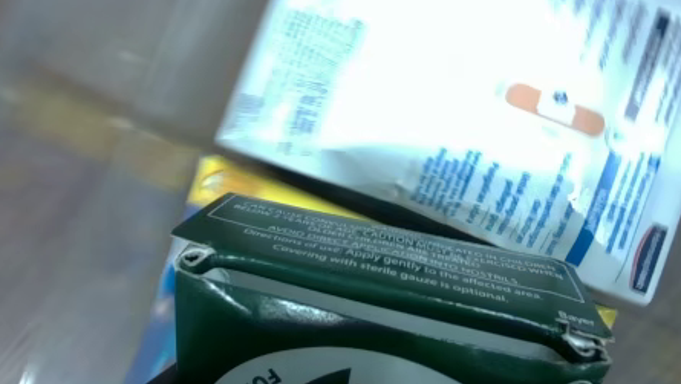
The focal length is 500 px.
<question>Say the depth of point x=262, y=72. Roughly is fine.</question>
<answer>About 5 in</answer>
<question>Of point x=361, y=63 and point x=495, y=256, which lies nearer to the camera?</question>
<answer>Point x=495, y=256</answer>
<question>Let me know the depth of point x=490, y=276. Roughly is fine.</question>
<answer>About 3 in</answer>
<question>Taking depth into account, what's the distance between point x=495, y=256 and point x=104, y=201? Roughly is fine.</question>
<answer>About 6 in</answer>
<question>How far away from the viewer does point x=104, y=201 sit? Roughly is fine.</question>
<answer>About 7 in</answer>
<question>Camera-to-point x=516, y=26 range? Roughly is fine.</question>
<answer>About 5 in</answer>
